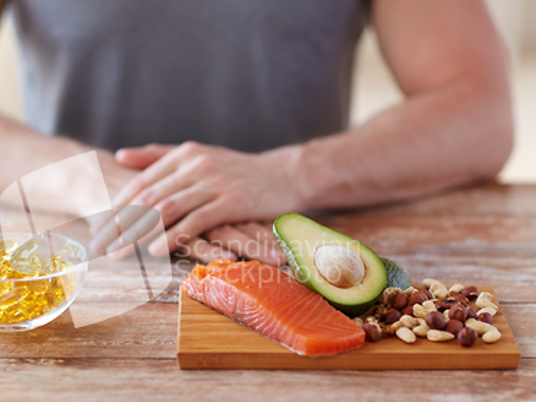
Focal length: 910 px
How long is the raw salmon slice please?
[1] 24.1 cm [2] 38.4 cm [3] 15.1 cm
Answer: 3
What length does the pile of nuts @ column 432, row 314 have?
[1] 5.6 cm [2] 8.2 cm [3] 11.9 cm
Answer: 3
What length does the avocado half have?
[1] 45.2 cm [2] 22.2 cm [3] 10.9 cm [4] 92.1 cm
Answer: 3
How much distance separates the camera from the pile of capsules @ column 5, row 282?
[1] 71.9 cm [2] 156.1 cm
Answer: 1
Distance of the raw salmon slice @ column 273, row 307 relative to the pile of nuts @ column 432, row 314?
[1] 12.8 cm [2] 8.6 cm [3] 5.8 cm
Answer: 1
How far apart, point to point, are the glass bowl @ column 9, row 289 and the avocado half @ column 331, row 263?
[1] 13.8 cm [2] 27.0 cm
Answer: 2
